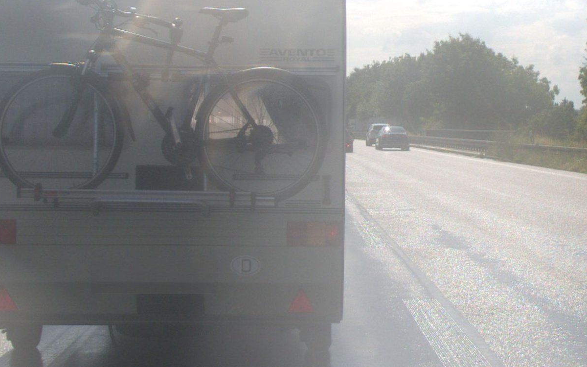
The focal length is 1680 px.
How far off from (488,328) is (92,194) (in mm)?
4483

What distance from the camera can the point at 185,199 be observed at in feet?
29.2

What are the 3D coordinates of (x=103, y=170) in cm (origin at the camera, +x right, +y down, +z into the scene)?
(-102, -7, 904)

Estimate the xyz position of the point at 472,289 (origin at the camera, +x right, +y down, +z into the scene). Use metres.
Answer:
(1.65, 0.97, 15.44)

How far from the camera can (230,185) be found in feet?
28.4

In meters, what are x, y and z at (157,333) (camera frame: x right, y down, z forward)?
(-0.78, 0.86, 9.69)

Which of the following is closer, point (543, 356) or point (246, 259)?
point (246, 259)

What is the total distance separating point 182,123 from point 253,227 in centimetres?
69

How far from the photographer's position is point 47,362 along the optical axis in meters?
9.23

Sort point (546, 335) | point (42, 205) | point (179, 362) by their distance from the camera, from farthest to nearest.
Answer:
point (546, 335) → point (179, 362) → point (42, 205)

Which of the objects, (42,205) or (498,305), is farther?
(498,305)

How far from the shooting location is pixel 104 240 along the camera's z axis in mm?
9112

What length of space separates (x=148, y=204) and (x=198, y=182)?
13.0 inches

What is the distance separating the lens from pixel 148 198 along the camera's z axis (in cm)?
879

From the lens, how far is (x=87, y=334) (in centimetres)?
942

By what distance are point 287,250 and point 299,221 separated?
0.55 feet

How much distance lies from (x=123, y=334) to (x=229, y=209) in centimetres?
114

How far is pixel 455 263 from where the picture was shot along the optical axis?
60.6 feet

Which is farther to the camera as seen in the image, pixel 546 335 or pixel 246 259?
pixel 546 335

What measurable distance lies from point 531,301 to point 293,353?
19.1 ft

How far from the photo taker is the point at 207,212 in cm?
877

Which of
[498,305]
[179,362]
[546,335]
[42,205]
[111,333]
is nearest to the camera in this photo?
[42,205]

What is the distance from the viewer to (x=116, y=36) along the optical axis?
351 inches
